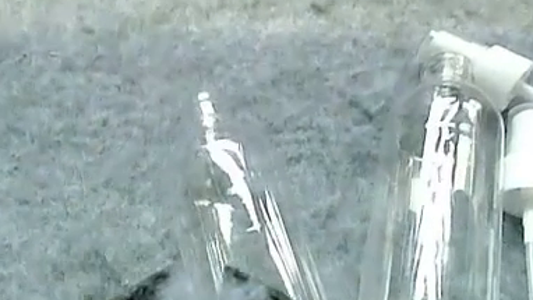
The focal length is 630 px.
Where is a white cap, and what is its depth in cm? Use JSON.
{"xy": [501, 70], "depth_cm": 24.5}
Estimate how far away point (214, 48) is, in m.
0.275
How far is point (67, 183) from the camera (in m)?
0.242
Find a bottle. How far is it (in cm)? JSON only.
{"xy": [430, 276], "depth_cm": 21.3}
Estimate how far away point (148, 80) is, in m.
0.266
